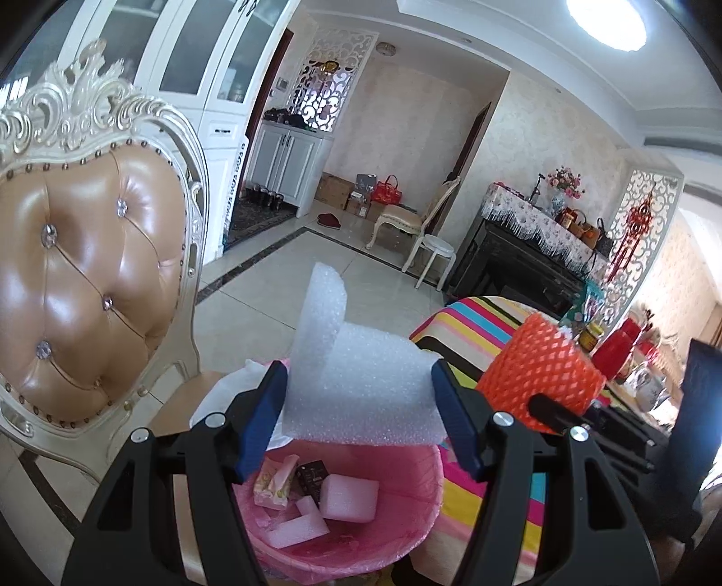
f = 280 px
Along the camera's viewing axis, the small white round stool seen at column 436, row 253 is 2457 millimeters out.
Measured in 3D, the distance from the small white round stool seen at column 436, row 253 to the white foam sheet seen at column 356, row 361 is 2491 millimeters.
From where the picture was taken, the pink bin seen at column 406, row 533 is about 185 millimeters away.
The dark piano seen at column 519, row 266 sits 2327 millimeters from the camera.
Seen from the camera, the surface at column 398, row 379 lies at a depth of 104 millimeters.
